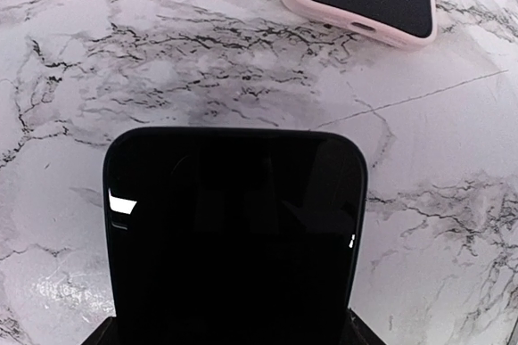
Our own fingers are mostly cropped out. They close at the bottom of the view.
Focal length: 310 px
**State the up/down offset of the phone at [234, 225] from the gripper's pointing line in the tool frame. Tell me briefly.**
4.2 centimetres up.

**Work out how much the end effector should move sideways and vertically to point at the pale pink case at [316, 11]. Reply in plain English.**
3.6 centimetres to the right and 10.1 centimetres up in the end effector's frame.

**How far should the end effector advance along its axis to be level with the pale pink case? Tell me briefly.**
6.4 centimetres from the fingertips.

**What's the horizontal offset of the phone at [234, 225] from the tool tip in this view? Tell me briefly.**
Something like 0.1 centimetres to the right.

